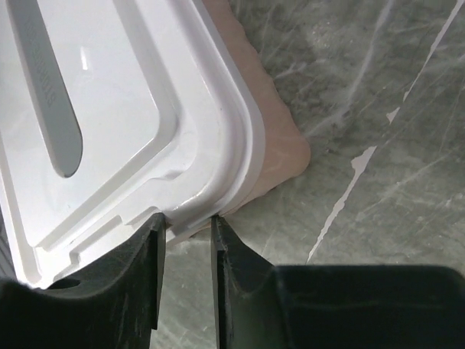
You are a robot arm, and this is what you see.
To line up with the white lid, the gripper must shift left.
